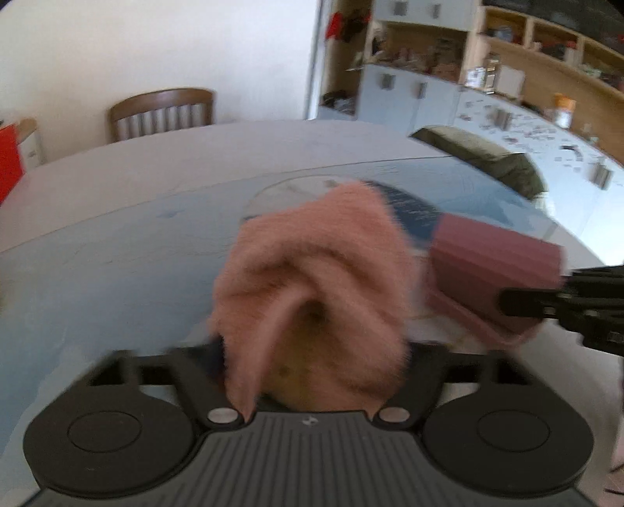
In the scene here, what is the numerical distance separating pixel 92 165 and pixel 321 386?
48.6 cm

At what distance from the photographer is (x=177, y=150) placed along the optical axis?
0.41 metres

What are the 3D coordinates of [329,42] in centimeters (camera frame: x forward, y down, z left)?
(252.8, -238.6, -21.8)

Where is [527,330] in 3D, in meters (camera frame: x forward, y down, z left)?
(0.156, 0.049, -0.150)

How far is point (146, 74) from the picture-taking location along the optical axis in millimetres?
845

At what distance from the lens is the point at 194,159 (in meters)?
0.39

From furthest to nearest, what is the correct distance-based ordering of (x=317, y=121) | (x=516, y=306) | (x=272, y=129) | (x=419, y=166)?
(x=317, y=121) > (x=272, y=129) > (x=419, y=166) > (x=516, y=306)

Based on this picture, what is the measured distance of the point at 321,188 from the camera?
344mm

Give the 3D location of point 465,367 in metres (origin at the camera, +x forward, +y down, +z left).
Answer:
(0.082, 0.035, -0.051)

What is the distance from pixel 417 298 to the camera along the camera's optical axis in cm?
20.6

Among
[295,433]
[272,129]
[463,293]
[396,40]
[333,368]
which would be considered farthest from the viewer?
[396,40]

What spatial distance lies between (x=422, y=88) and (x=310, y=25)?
1254 millimetres

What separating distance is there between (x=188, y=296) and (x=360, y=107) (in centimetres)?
280.5

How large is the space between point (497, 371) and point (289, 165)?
36.9cm

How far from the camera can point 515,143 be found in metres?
1.52

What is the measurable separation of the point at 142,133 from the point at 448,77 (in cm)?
222.0

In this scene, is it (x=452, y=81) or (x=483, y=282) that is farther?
(x=452, y=81)

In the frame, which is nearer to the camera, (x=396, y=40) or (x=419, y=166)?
(x=419, y=166)

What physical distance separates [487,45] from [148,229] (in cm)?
256.8

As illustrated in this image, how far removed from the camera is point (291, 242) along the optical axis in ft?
0.31

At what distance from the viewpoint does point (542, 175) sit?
1.44m

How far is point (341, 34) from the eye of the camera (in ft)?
8.07
